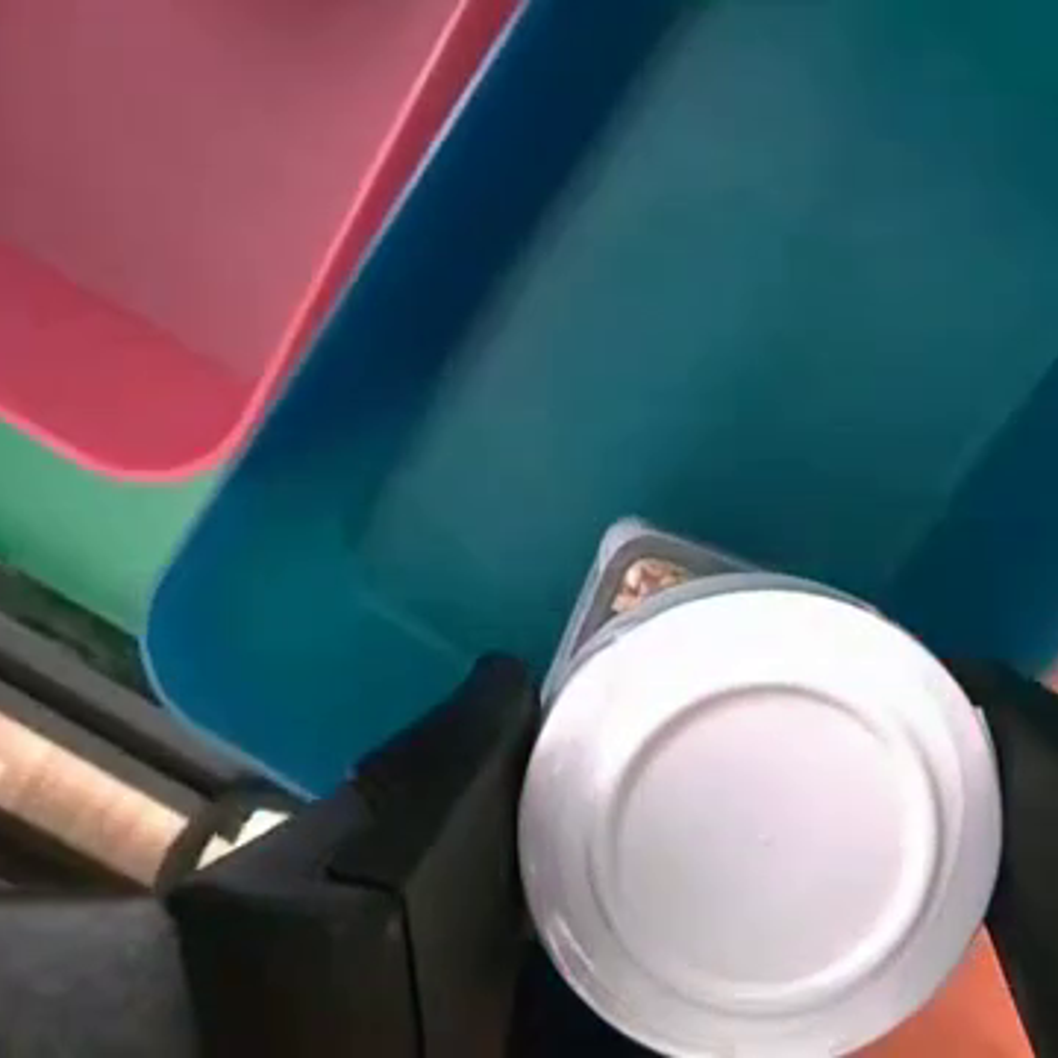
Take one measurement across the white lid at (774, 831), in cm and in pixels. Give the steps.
Real size ~ 4.4 cm
Endpoints: (532, 746), (986, 906)
Apparent size = sqrt((986 - 532)**2 + (906 - 746)**2) = 481 px
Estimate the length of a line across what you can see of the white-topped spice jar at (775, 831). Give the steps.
Real size ~ 4.4 cm
Endpoints: (532, 747), (987, 905)
Apparent size = sqrt((987 - 532)**2 + (905 - 747)**2) = 482 px
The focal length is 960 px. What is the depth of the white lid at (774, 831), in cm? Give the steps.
Distance = focal length * real size / apparent size = 960 * 4.4 / 481 = 8.8 cm
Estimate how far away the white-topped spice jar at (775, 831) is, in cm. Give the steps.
Distance = focal length * real size / apparent size = 960 * 4.4 / 482 = 8.8 cm
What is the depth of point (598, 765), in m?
0.082
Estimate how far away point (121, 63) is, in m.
0.190
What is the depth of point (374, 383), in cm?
17.9
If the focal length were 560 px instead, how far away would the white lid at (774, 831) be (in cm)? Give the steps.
Distance = focal length * real size / apparent size = 560 * 4.4 / 481 = 5.1 cm
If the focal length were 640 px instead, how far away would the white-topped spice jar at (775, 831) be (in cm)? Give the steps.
Distance = focal length * real size / apparent size = 640 * 4.4 / 482 = 5.8 cm
